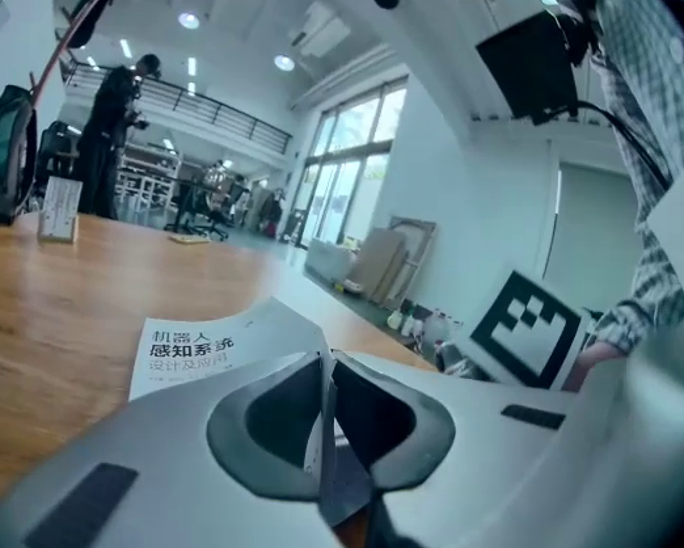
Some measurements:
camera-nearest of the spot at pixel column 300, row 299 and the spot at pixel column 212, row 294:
The spot at pixel column 212, row 294.
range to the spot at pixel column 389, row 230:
2.732 m.
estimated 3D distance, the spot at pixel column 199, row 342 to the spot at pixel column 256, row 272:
0.388 m.
